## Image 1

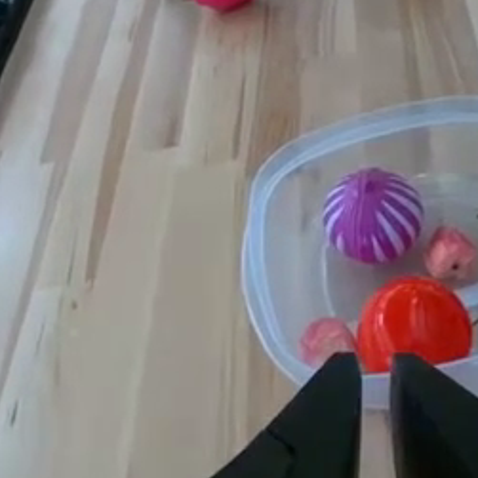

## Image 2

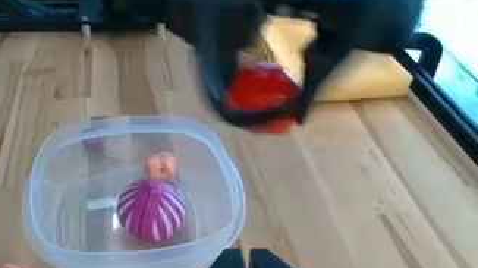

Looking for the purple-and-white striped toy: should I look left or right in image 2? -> left
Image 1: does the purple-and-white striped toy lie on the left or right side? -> right
